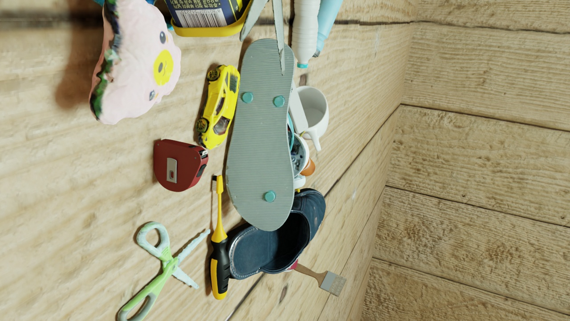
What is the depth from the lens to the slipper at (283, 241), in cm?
69.6
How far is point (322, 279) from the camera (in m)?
0.922
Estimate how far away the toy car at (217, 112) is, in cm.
50.3
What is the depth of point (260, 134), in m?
0.559
